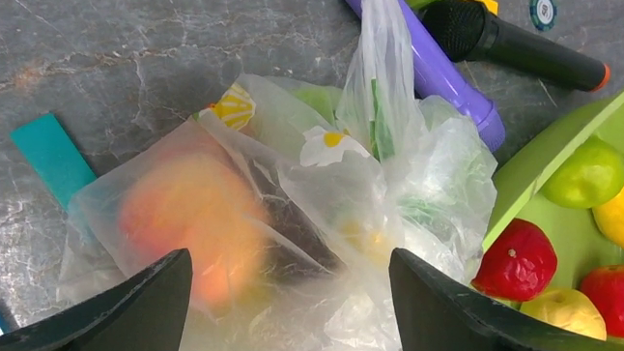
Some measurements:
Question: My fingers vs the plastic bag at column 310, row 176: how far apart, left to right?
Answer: Right 0.9 centimeters.

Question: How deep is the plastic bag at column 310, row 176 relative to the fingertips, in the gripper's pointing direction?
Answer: 4.4 centimeters.

